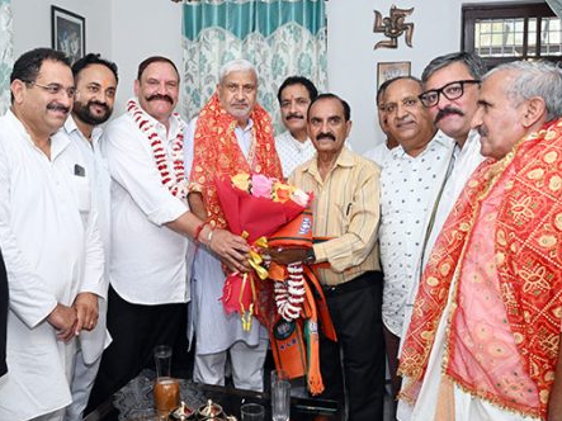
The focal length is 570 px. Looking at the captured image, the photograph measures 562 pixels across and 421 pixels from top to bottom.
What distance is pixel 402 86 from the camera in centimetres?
260

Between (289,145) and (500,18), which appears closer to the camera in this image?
(289,145)

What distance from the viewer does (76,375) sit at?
257cm

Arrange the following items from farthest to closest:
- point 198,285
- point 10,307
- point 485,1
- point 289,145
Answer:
point 485,1
point 289,145
point 198,285
point 10,307

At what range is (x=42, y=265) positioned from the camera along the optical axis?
1965mm

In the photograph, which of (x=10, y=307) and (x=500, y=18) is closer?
(x=10, y=307)

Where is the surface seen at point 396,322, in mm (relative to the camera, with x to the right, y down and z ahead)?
(514, 504, 2609)

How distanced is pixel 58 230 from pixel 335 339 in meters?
1.35

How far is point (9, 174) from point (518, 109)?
1604 mm

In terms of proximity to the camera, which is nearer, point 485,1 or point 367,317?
point 367,317

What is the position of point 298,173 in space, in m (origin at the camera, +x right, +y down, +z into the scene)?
(0.09, -0.19, 2.88)

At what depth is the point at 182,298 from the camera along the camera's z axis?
2.74 meters

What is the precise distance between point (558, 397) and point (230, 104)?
1955mm

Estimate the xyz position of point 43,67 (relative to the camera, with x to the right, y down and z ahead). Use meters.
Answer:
(-0.88, -0.53, 2.06)

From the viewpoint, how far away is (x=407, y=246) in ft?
8.14

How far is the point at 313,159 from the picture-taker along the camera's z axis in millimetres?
2864

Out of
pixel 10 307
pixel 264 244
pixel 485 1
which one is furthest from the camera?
pixel 485 1

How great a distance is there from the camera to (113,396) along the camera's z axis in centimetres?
210

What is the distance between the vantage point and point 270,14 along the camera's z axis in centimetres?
472

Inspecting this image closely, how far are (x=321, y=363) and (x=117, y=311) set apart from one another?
3.37 ft

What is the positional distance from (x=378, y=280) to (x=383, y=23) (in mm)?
2693

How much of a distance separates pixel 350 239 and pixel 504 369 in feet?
3.76

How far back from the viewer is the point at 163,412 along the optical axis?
1.94m
